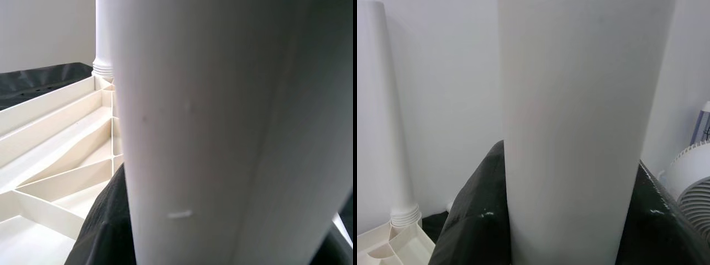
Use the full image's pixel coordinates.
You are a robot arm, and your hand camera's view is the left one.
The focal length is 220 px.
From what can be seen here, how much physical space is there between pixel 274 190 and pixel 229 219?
0.047ft

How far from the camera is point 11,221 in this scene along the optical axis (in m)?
0.187

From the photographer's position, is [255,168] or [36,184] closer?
[255,168]

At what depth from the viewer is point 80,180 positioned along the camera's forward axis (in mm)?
224

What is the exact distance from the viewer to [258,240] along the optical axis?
0.209 ft

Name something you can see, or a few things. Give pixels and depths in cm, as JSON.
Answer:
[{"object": "cream ribbed plastic tabletop underside", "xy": [61, 150], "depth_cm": 26.3}]

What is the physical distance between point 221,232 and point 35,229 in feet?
0.607

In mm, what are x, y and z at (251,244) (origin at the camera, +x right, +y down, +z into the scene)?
(21, 33, 64)

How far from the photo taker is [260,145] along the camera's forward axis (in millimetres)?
51

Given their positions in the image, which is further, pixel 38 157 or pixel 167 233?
pixel 38 157

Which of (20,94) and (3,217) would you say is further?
(20,94)

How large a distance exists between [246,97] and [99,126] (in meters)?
0.278

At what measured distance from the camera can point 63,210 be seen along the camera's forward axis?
0.180 metres

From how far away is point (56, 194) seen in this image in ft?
0.683

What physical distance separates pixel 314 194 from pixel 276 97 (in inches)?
1.26

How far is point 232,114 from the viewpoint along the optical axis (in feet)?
0.160

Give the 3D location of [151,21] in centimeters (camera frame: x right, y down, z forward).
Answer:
(-0.5, -2.3, 4.7)

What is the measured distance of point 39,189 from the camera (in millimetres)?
199
